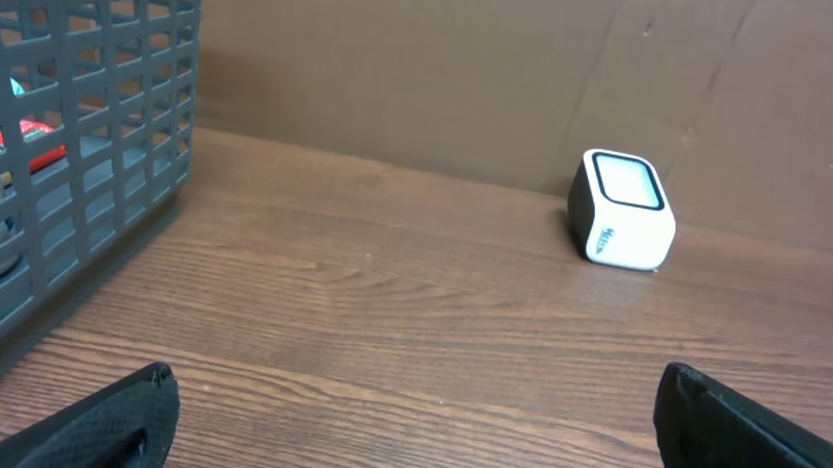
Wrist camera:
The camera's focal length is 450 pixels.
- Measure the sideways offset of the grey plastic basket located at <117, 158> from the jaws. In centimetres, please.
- left 18.8 centimetres
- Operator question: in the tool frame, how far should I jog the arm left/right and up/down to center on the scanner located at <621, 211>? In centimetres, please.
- right 21.9 centimetres, down 11.7 centimetres
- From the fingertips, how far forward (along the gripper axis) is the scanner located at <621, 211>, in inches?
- around 14.0 inches
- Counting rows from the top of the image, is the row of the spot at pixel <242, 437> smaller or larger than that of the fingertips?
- larger
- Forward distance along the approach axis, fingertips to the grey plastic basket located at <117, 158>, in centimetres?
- around 20.8 centimetres
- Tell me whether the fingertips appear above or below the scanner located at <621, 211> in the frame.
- below
